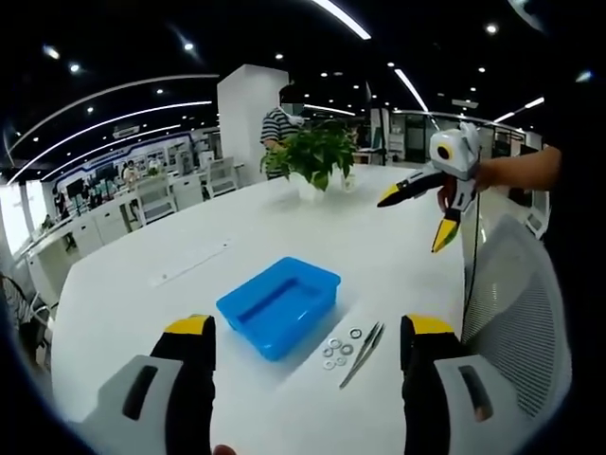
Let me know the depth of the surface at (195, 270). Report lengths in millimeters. 431 mm.
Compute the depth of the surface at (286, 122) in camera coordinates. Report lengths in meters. 1.454 m.
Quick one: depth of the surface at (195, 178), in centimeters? 231.9 cm.
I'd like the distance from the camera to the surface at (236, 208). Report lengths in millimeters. 859 mm.
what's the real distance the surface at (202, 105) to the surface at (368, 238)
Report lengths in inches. 219.6 in.
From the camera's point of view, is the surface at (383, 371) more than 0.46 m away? No.
